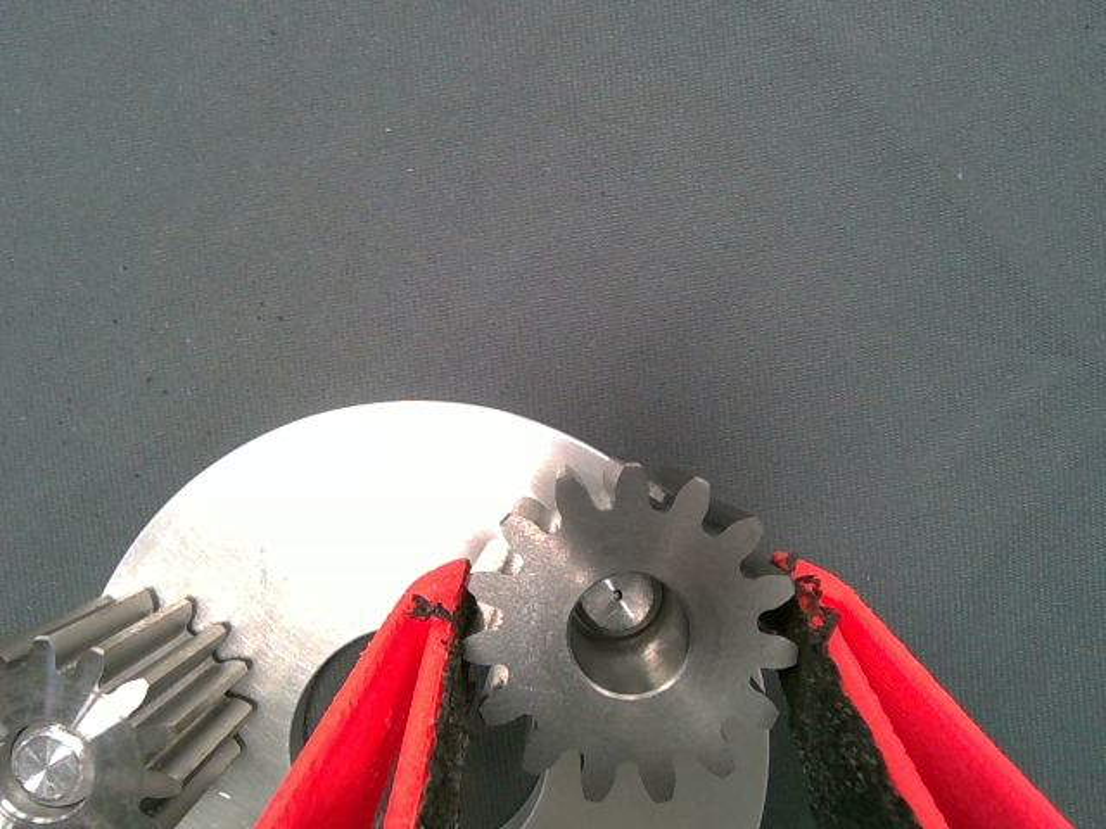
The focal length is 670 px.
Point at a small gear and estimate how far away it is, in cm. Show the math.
Pixel: (624, 634)
Edge pixels: (630, 465), (630, 760)
Apparent span = 760 - 465 = 295 px
Actual span ~ 3.6 cm
Distance = focal length * actual span / apparent span = 670 * 3.6 / 295 = 8.2 cm
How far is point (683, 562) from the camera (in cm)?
7.9
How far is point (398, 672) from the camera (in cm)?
7.3
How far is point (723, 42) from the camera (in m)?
0.130
